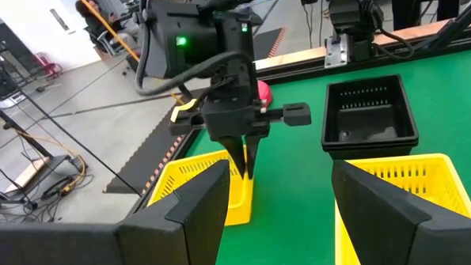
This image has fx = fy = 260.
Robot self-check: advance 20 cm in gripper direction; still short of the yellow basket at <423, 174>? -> no
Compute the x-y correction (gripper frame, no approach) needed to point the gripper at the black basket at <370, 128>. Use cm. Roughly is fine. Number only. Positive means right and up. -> [18, -8]
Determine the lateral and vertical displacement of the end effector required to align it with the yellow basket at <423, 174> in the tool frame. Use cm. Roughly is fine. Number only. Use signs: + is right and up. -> [18, -9]
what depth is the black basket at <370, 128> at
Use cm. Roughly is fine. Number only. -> 42
